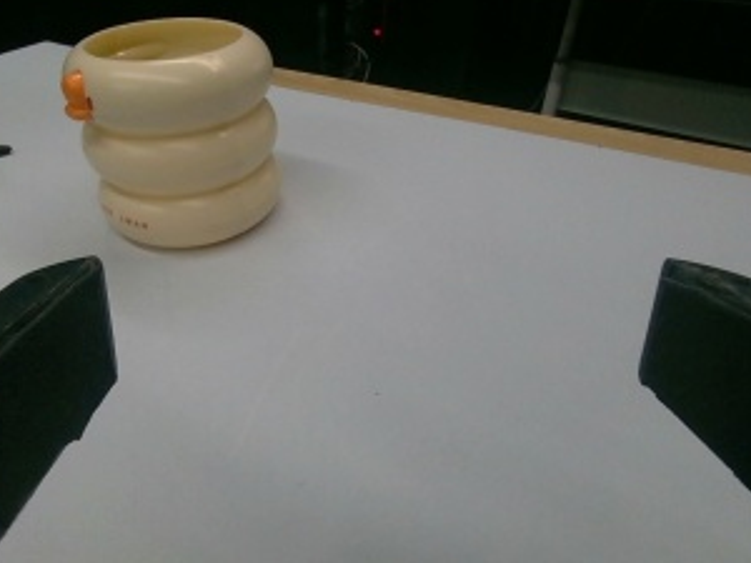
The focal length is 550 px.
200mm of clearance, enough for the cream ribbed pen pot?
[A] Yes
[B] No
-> [A] Yes
